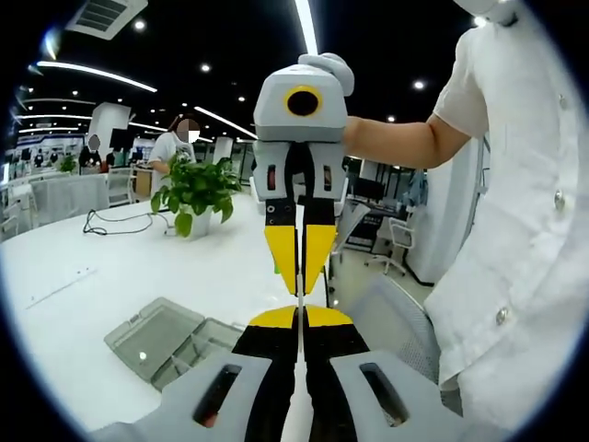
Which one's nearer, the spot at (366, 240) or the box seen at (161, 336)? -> The box seen at (161, 336) sits closer.
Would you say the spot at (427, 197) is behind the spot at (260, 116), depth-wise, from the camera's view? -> yes
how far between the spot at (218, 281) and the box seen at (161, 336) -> My estimate is 23.7 cm.
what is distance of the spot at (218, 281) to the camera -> 43.8 cm.
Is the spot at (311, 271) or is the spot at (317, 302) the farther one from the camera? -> It's the spot at (317, 302).
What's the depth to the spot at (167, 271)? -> I'd estimate 40.7 cm.
